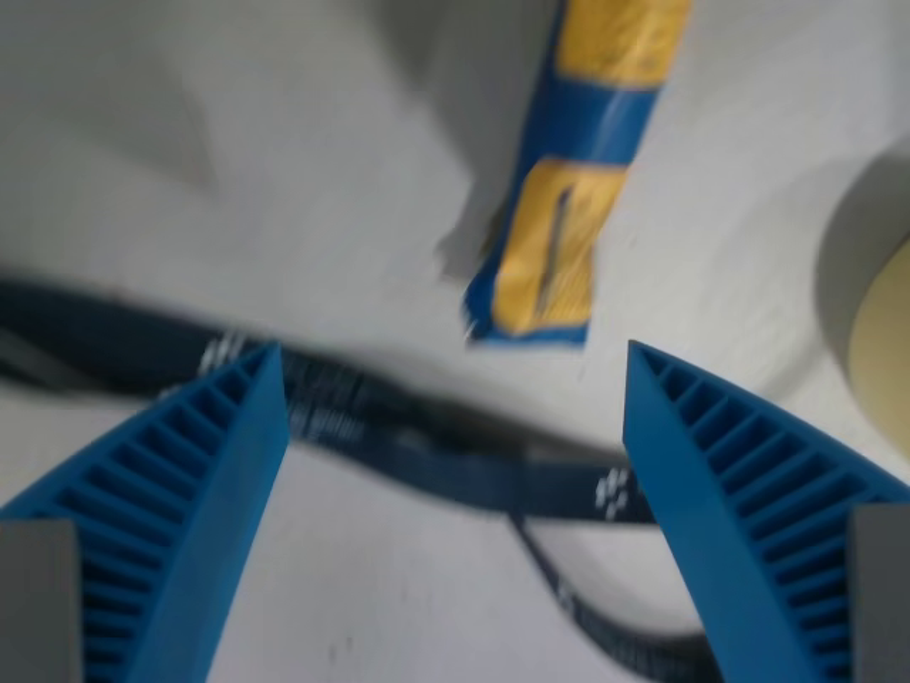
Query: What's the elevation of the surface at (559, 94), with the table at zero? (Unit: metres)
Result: Its height is 0.029 m.
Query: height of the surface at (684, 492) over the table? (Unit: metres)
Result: It's 0.151 m up.
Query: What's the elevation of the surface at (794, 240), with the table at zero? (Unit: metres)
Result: It's 0.000 m up.
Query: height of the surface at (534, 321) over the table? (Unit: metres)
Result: Its height is 0.030 m.
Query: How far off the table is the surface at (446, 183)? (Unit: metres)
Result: Its height is 0.000 m.
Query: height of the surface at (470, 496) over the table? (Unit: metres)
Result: Its height is 0.018 m.
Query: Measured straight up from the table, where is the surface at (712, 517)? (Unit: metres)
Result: Its height is 0.162 m.
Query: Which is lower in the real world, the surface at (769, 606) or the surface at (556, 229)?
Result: The surface at (556, 229) is lower.
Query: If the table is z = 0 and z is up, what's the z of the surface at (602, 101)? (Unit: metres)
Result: It's 0.035 m up.
